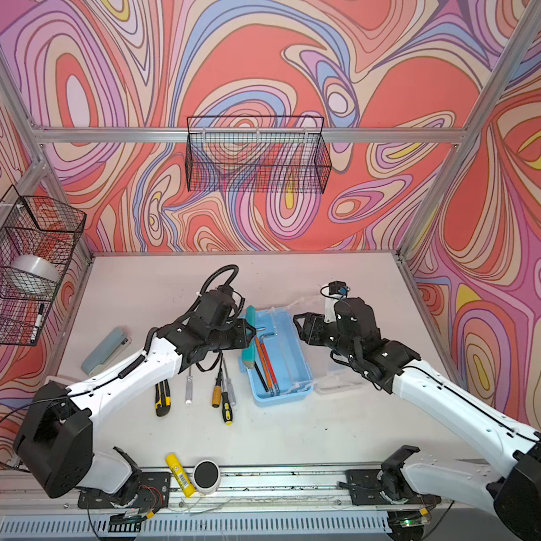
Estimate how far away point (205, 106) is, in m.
0.892
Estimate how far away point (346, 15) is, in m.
0.759
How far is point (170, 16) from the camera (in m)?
0.749
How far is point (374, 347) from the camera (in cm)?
62.2
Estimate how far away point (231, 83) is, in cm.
85.3
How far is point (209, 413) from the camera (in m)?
0.851
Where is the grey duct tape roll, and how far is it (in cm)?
(37, 265), 75.1 cm
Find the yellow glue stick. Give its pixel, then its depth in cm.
(185, 479), 74.2 cm
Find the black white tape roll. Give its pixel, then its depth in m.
(207, 474), 0.723 m
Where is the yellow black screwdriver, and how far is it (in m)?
(227, 409), 0.851 m
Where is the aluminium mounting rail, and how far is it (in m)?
(225, 504), 0.737 m
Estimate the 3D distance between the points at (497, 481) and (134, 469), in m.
0.603
